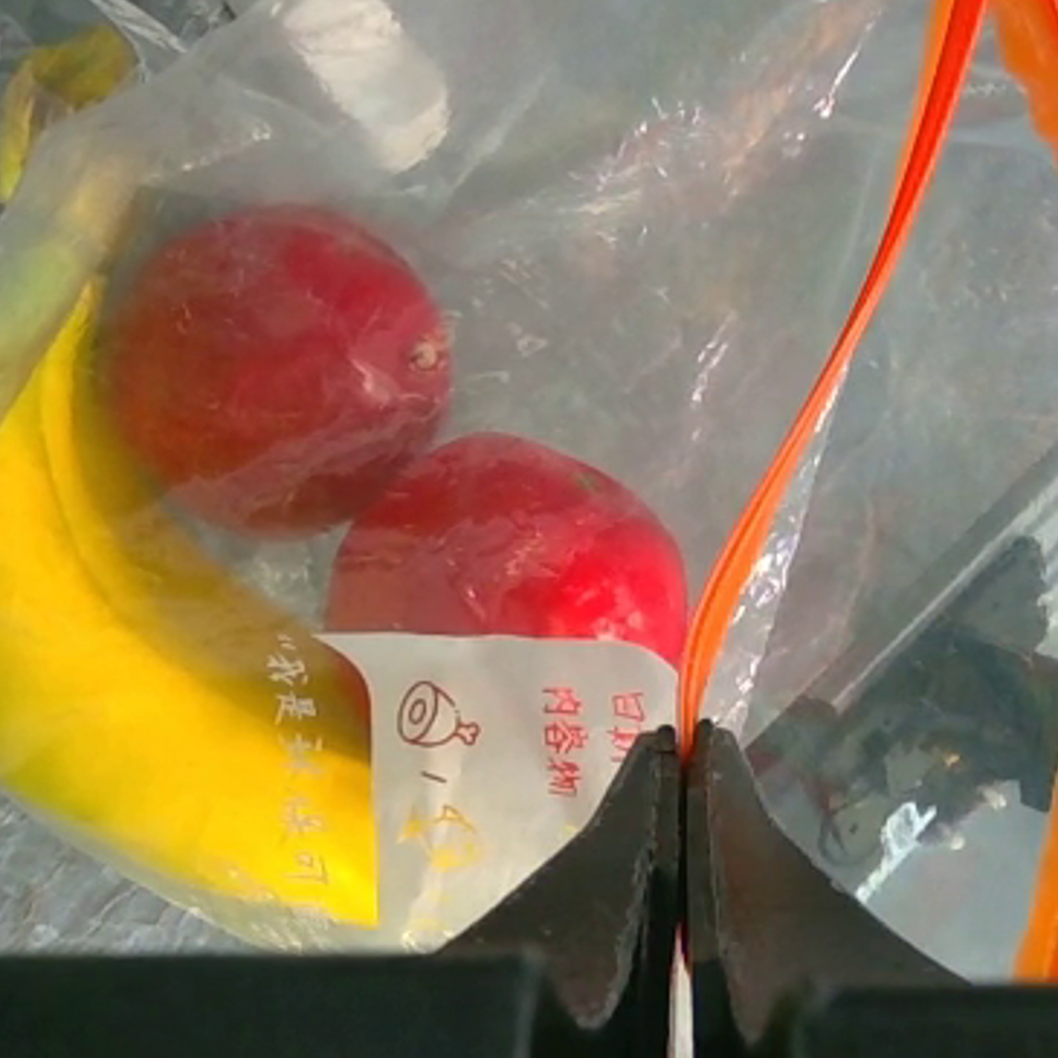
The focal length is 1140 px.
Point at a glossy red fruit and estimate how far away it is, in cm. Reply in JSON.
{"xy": [271, 346], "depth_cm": 23.0}
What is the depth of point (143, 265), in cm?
23.6
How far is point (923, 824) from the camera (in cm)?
61.0
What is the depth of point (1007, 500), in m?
0.607
